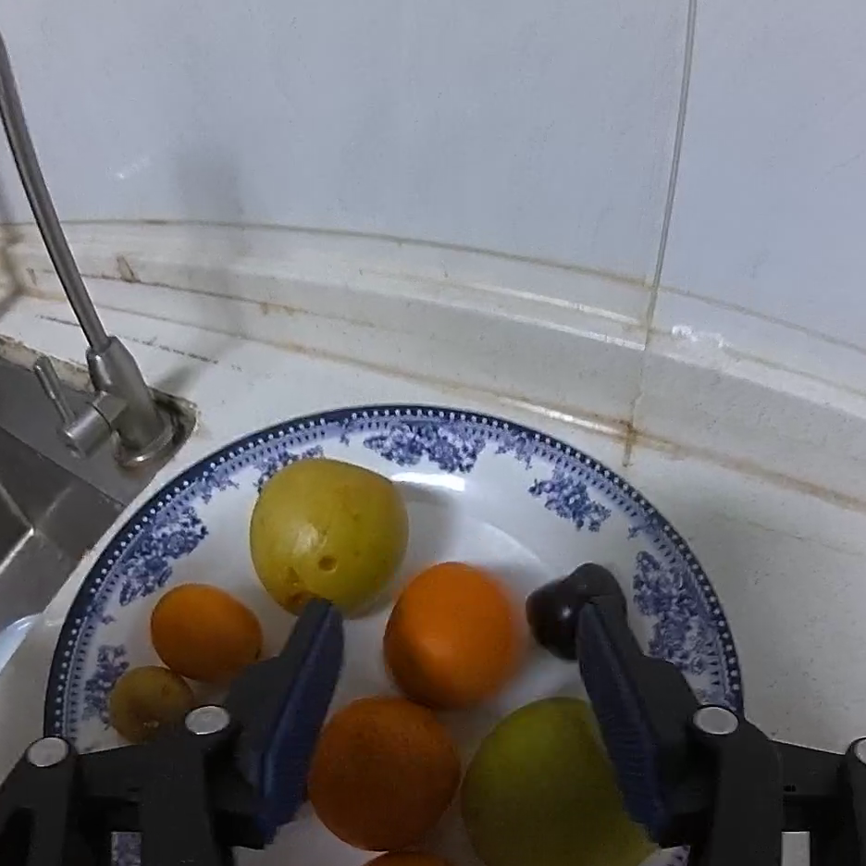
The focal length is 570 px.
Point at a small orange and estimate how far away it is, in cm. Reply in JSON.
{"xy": [453, 640], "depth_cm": 13.6}
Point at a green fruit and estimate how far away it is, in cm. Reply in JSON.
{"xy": [546, 821], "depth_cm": 9.9}
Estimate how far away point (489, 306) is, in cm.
22.5
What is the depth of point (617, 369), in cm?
21.7
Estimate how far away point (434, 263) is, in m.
0.23
